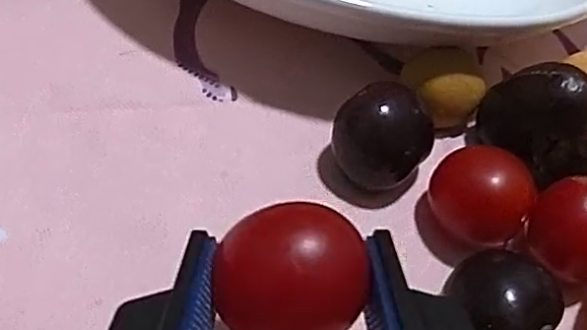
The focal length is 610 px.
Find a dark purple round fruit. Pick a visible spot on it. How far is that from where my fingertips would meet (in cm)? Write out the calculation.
Where the fingertips would meet: at (286, 259), depth ≈ 13.1 cm
Dark purple round fruit: at (381, 134), depth ≈ 16.6 cm
Forward = object depth - fingertip depth = 16.6 - 13.1 = 3.5 cm
Right of the fingertips ≈ 2.6 cm
Down from the fingertips ≈ -2.6 cm
Distance = √(forward² + right² + down²) = √(3.5² + 2.6² + (-2.6)²) = 5.1 cm
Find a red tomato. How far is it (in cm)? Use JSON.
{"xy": [293, 281], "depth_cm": 10.4}
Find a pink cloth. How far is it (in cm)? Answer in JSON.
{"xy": [26, 169], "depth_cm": 16.1}
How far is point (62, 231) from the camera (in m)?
0.151
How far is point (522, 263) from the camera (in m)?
0.141
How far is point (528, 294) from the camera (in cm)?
13.4
